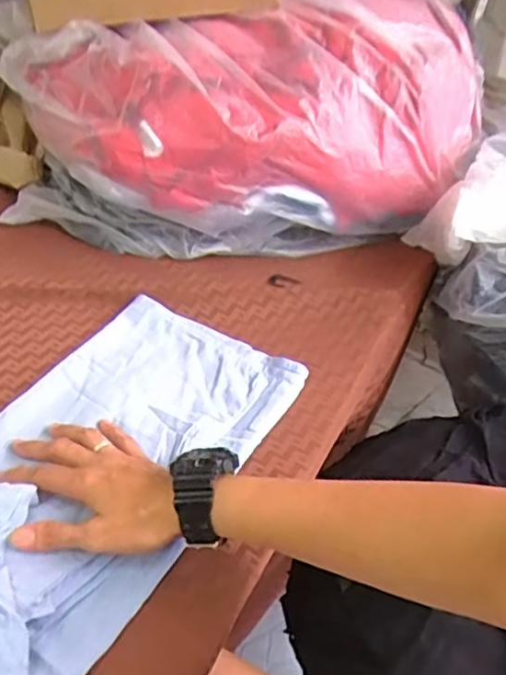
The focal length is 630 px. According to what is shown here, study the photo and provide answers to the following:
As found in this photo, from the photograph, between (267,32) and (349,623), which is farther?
(267,32)

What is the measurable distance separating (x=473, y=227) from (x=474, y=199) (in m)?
0.030

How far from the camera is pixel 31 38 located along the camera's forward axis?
0.661 metres

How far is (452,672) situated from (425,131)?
1.814 feet

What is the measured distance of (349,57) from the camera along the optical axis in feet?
2.244

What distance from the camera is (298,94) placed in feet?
2.145

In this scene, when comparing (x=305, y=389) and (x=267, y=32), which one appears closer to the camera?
(x=305, y=389)

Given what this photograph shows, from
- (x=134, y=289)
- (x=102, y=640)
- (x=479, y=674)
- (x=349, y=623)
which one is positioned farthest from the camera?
(x=134, y=289)

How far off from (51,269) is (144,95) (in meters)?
0.221

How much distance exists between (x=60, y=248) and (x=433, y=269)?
1.497 feet

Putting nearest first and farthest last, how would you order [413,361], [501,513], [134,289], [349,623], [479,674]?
1. [501,513]
2. [479,674]
3. [349,623]
4. [134,289]
5. [413,361]

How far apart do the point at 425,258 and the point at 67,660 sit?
1.947ft

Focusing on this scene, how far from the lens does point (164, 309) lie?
68.0 centimetres

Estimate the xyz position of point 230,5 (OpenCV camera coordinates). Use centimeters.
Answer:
(-2.5, -37.0, 70.3)

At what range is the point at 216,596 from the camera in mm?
469

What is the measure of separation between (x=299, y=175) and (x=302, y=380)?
0.711ft

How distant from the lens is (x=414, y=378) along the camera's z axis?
1.252 metres

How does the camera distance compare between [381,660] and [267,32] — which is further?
[267,32]

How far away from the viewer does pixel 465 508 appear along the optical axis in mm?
385

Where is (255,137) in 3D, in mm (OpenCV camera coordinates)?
(2, -197, 621)

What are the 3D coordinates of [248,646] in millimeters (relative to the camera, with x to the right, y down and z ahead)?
(-7, 527, 1077)

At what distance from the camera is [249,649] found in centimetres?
107.6

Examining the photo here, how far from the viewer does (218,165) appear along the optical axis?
2.076ft
